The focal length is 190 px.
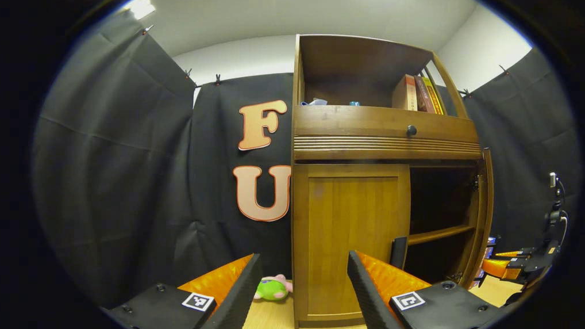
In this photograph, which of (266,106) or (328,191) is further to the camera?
(266,106)

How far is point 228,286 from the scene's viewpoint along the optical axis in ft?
0.282

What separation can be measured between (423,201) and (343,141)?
0.562 metres

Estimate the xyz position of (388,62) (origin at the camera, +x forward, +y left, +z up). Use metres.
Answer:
(0.653, -0.441, 0.554)

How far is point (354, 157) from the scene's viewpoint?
0.388 m

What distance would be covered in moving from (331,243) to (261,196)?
0.624m

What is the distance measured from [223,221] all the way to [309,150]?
2.621ft

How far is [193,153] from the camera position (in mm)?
935

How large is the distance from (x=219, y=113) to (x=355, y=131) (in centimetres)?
94.1

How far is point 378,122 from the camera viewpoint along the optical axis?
401mm

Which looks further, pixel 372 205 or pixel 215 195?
pixel 215 195

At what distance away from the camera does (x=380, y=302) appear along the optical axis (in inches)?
2.41

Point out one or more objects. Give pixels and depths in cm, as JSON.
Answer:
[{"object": "brown wooden double-door shoe cabinet", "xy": [384, 191], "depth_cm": 38.1}]

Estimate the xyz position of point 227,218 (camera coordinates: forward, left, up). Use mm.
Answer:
(948, 371, -342)

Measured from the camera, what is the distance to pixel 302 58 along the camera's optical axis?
2.346 feet

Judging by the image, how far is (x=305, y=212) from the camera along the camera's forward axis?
15.33 inches

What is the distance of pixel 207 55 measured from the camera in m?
1.800

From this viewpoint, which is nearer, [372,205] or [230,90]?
[372,205]
